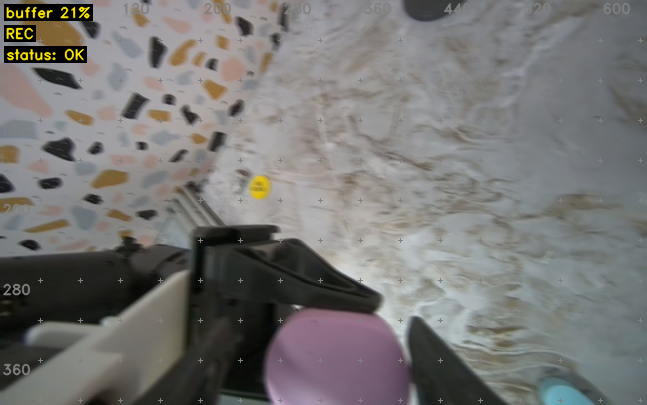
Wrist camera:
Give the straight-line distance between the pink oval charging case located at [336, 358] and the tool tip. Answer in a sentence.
It's 12 millimetres.
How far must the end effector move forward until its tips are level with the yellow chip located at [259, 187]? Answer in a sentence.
It's 401 millimetres.
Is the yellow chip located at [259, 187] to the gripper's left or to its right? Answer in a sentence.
The answer is left.
